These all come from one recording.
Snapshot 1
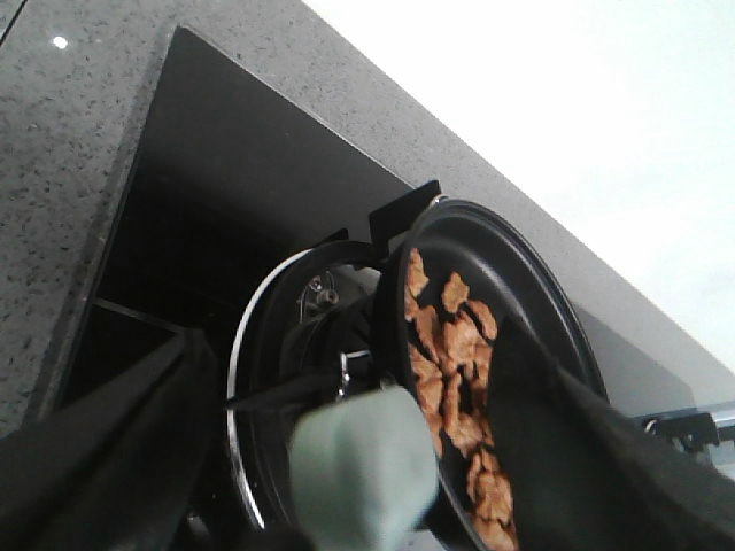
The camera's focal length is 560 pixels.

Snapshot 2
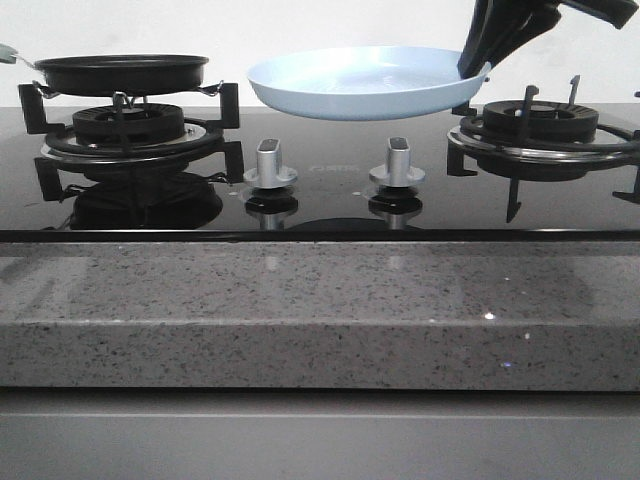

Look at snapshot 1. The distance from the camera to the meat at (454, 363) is 9.2 inches.
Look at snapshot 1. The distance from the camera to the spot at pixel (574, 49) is 16.7 inches.
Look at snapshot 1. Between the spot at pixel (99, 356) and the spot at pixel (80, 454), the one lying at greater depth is the spot at pixel (99, 356).
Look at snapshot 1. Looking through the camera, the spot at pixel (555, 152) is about 20.5 inches away.
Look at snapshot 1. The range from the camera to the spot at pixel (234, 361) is 9.2 inches.
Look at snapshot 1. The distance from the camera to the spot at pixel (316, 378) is 7.7 inches.
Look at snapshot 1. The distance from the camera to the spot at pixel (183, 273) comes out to 9.7 inches.
